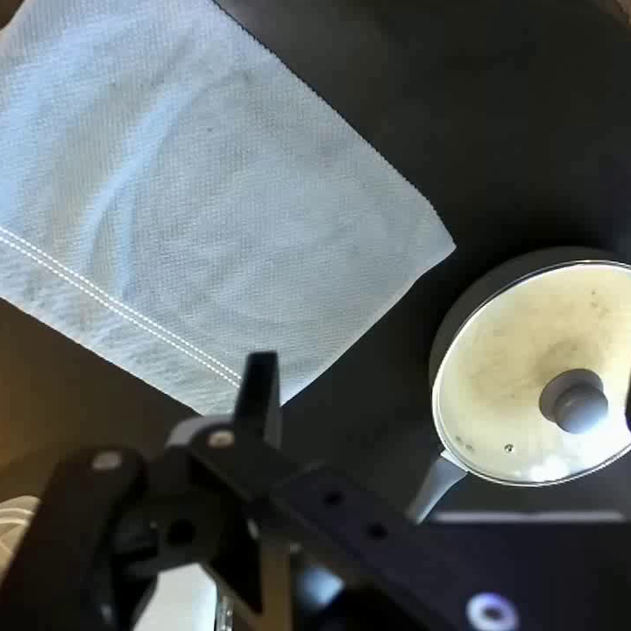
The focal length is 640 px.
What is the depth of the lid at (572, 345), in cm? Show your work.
Actual size ≈ 27.6 cm
Edge pixels: (487, 477), (625, 265)
Apparent size = √((625 − 487)² + (477 − 265)²) = 253 px
Depth = focal length × actual size ÷ apparent size = 640 × 27.6 ÷ 253 = 69.8 cm
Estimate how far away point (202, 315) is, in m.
0.65
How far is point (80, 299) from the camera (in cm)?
62.2
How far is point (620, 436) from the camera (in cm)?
73.7
